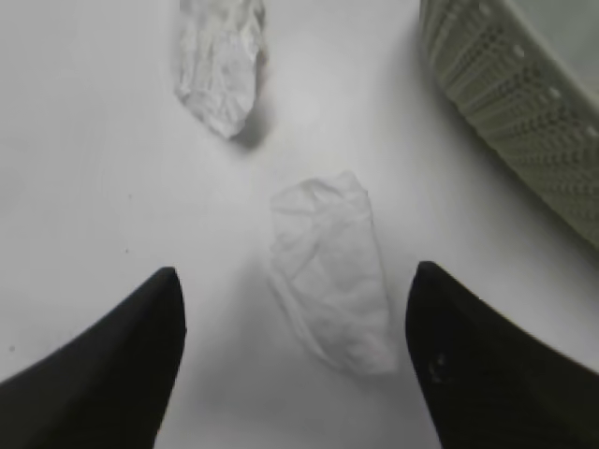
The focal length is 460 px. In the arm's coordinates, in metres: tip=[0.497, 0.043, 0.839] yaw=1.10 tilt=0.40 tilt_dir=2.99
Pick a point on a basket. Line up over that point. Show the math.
Basket: pixel (517, 77)
Where the gripper would land: (315, 261)
Gap right in the image ≈ 0.052 m
Gap up in the image ≈ 0.057 m
Image right, in the arm's axes = (cos(yaw), sin(yaw)) = (cos(1.10), sin(1.10)) = (0.454, 0.891)
Image up, in the arm's axes = (-sin(yaw), cos(yaw)) = (-0.891, 0.454)
Move = gap right × image right + gap up × image up = 0.052 × (0.454, 0.891) + 0.057 × (-0.891, 0.454) = (-0.027, 0.072) m
Goal = tip + move = (0.497, 0.043) + (-0.027, 0.072) = (0.470, 0.115) m
Length of the move = √((-0.027)² + 0.072²) = 0.077 m
Lined up to begin with (within 0.02 m)? 0.077 ≥ 0.02, so no
